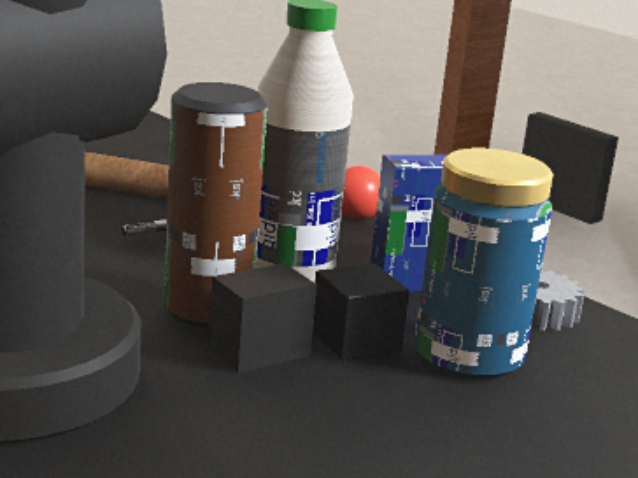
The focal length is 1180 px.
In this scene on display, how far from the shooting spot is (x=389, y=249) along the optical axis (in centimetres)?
74.7

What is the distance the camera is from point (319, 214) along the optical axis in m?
0.74

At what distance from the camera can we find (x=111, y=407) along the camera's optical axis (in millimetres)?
584

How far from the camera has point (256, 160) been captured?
66.3 cm

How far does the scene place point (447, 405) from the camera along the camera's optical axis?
627mm

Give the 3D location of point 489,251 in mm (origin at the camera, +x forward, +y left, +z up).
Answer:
(623, -90, -6)

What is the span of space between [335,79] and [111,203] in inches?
9.04

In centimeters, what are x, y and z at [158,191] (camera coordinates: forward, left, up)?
(87.1, 11.7, 3.4)

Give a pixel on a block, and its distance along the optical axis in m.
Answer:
[262,317], 0.637 m

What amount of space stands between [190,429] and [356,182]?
319 mm

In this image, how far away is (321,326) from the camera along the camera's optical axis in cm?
68.3

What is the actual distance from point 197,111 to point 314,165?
107 mm

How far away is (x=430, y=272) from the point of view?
2.135 ft

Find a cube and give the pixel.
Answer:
(360, 310)

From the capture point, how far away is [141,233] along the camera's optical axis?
0.80 metres

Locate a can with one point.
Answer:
(211,191)

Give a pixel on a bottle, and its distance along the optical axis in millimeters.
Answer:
(304, 144), 718 millimeters
